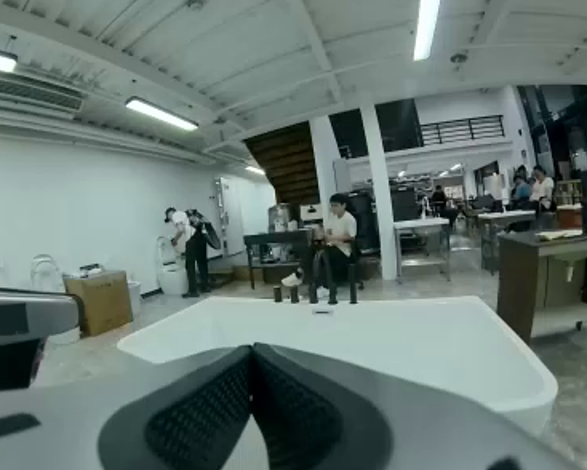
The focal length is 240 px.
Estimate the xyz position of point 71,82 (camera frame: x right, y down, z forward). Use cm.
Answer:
(-240.8, -173.3, 170.9)

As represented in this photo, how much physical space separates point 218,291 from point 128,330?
1.648 m

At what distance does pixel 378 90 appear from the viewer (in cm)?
335.3

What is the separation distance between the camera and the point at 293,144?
4718mm

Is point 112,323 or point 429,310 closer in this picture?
point 429,310

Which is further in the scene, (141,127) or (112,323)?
(141,127)

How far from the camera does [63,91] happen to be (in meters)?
1.711

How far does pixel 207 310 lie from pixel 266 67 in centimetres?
287.0

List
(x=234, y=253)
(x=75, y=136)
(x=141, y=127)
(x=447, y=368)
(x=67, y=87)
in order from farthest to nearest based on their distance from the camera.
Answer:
(x=234, y=253)
(x=141, y=127)
(x=75, y=136)
(x=67, y=87)
(x=447, y=368)

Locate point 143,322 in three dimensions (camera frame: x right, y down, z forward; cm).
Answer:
(-186.7, 113.6, 259.9)

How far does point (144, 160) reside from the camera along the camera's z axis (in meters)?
3.748

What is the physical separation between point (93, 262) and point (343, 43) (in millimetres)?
4434

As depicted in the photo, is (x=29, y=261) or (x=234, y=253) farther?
(x=234, y=253)

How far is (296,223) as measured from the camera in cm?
469.0

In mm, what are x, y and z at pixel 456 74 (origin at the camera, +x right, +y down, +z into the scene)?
(2537, -2344, 2962)

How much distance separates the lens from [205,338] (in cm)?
131.6

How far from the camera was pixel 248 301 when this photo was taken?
4.572 ft

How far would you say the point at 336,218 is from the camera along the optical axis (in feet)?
10.617

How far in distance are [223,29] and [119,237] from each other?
3.295 metres

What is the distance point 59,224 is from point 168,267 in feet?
6.296

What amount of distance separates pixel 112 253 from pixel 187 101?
8.438ft

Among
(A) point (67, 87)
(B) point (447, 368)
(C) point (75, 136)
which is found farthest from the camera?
(C) point (75, 136)

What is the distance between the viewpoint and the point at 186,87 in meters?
2.618
